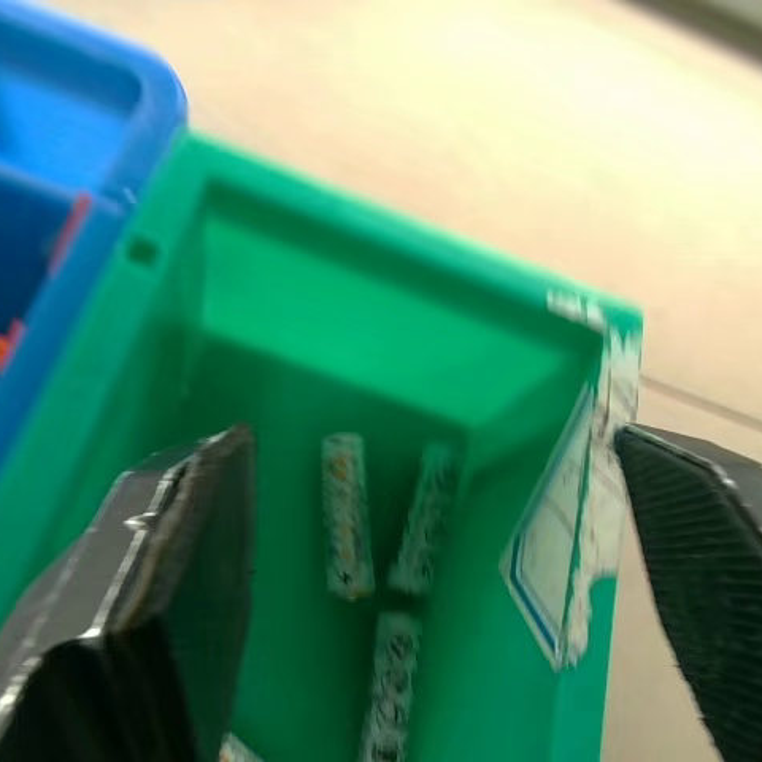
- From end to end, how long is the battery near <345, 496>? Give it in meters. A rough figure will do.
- 0.05m
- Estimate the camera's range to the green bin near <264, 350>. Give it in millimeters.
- 193mm
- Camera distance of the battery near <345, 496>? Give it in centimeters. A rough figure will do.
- 19cm
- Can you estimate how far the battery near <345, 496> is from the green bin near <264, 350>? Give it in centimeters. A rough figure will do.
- 5cm
